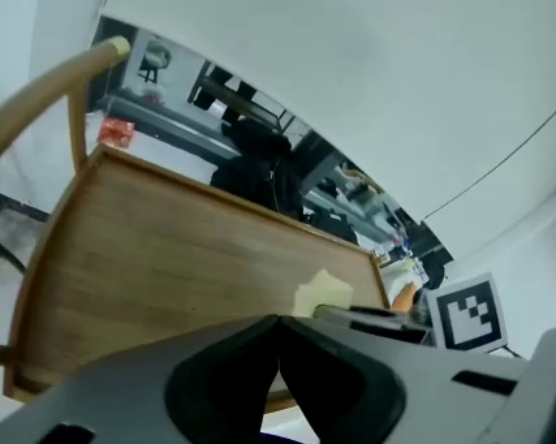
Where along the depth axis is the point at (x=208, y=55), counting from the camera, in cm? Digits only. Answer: 40.4
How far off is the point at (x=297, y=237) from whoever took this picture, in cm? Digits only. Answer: 38.1
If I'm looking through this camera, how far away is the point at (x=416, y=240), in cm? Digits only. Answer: 182.7
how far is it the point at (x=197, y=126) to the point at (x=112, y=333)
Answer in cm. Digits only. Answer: 84.2
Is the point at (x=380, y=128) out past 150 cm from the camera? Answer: no
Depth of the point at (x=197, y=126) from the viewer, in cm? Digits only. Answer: 77.2
